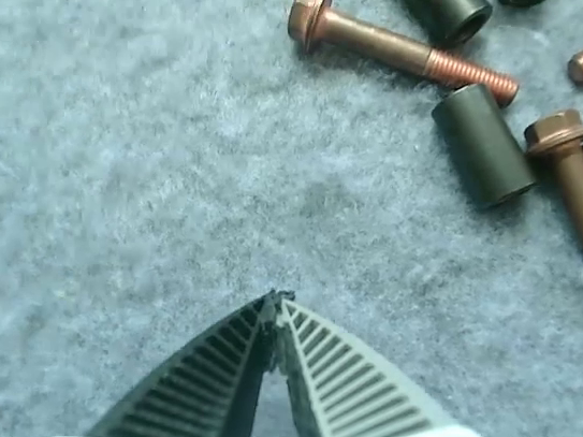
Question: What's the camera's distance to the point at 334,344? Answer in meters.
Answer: 0.107 m.

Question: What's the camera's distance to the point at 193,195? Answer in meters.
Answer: 0.155 m.

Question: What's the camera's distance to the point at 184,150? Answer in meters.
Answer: 0.159 m.

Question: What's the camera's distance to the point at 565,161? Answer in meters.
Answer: 0.135 m.

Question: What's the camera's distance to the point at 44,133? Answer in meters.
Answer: 0.165 m.

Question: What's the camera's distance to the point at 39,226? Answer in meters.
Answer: 0.159 m.

